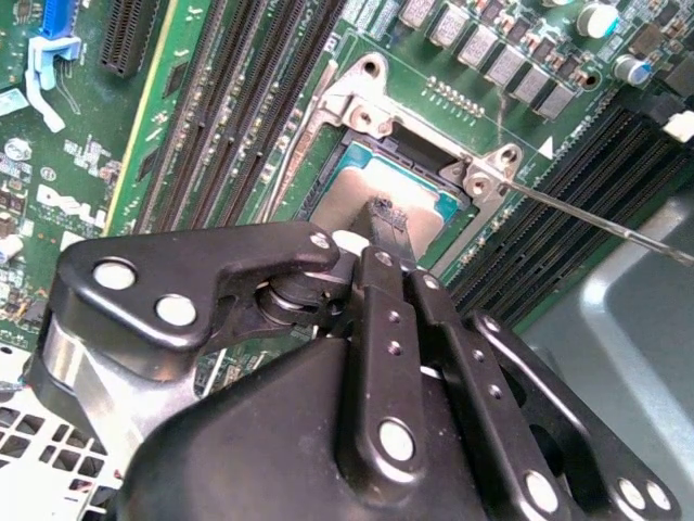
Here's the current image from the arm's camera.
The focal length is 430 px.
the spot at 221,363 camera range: 207 millimetres
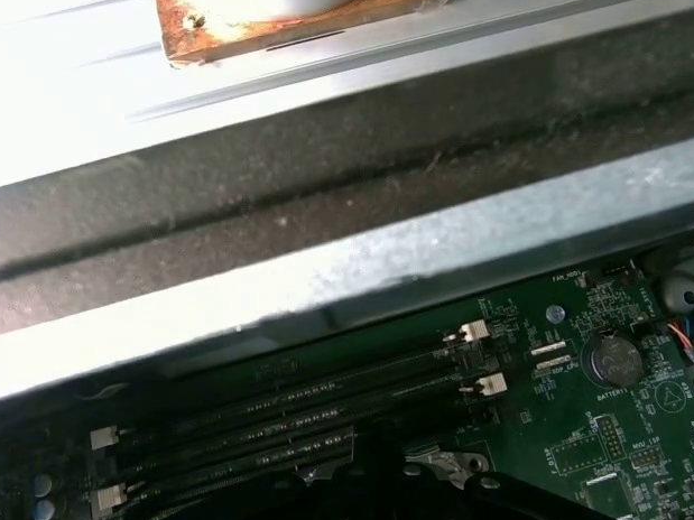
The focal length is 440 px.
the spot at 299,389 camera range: 178 millimetres
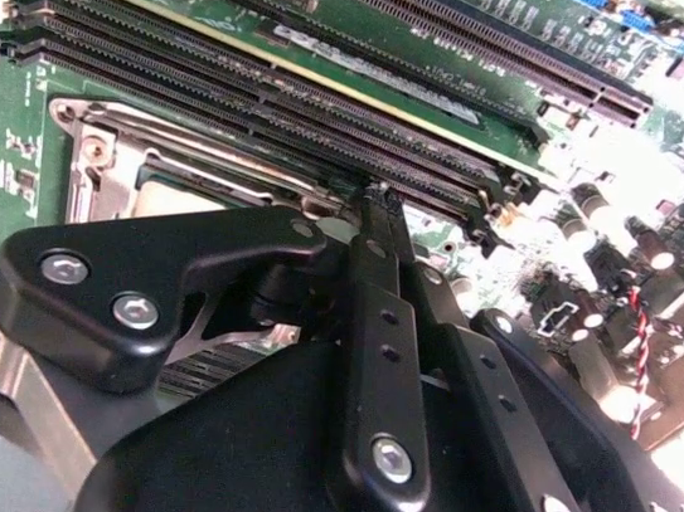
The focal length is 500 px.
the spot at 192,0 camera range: 108 millimetres
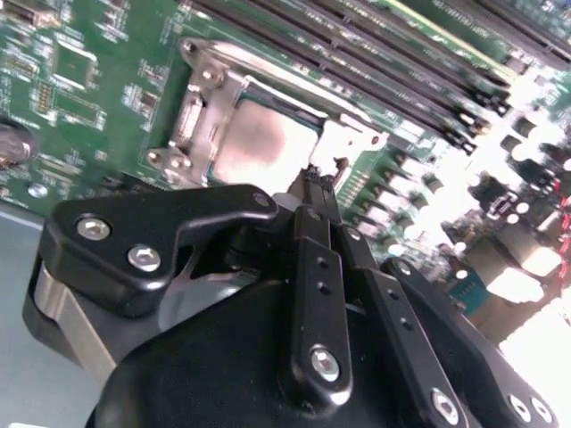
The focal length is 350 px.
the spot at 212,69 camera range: 149 millimetres
